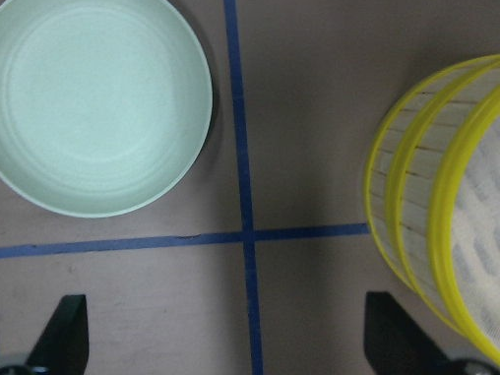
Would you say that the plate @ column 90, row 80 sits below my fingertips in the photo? nope
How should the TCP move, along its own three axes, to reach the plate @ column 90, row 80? 3.8 inches to the left; 3.3 inches up; 9.4 inches forward
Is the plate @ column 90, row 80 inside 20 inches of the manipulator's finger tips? yep
